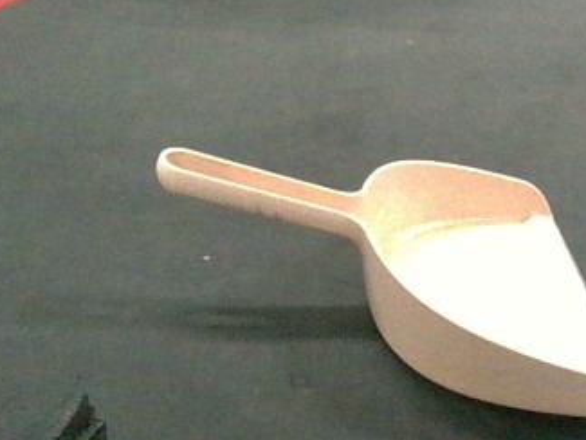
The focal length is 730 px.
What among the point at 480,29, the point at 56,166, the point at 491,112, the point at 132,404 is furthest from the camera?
the point at 480,29

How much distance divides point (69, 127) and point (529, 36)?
747 mm

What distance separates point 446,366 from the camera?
39.4cm

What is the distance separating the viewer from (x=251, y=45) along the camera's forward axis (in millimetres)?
1034

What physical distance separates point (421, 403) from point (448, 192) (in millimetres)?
206

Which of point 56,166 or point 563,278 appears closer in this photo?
point 563,278

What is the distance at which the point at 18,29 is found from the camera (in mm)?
1060

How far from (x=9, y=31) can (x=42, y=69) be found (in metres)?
0.18

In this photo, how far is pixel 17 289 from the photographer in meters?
0.49

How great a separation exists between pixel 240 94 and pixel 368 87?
159 millimetres

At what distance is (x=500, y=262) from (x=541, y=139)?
11.42 inches

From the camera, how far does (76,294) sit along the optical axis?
489 millimetres

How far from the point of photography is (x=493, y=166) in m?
0.69

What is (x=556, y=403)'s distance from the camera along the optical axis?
37.8 centimetres

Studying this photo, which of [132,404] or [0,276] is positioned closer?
[132,404]

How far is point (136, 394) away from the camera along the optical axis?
40.8 centimetres

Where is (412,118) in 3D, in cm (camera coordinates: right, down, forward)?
(13.4, -11.4, 80.3)

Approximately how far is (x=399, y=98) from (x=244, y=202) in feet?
1.56

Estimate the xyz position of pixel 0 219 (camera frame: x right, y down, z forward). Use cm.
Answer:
(-22.4, -0.1, 57.7)

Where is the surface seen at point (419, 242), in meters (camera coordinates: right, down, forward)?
(0.097, 0.017, 0.544)

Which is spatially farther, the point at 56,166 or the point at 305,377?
the point at 56,166

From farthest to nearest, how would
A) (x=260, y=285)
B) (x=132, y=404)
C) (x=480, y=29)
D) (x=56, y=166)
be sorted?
1. (x=480, y=29)
2. (x=56, y=166)
3. (x=260, y=285)
4. (x=132, y=404)

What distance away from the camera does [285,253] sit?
21.17 inches
